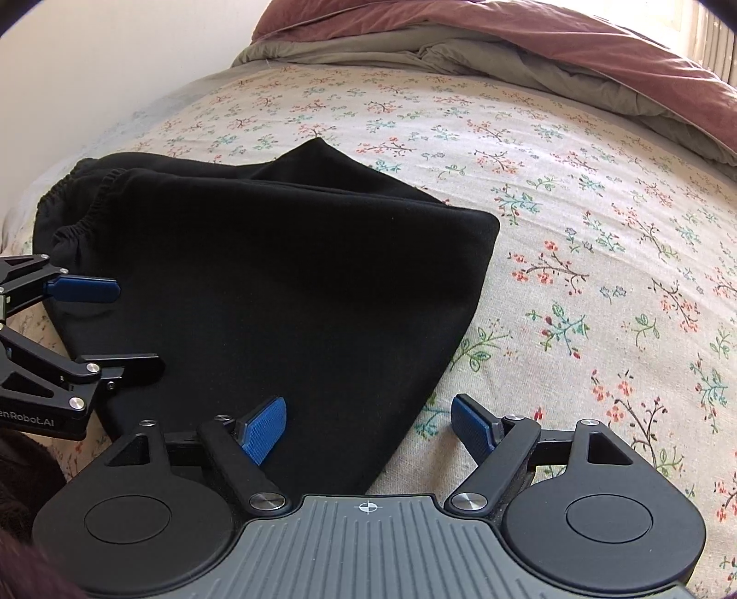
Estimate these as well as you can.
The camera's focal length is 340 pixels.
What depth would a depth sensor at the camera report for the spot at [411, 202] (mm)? 198
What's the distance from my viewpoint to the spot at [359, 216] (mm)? 198
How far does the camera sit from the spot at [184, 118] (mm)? 529
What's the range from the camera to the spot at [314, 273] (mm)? 204
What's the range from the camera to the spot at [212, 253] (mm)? 222
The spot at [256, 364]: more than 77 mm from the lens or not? yes
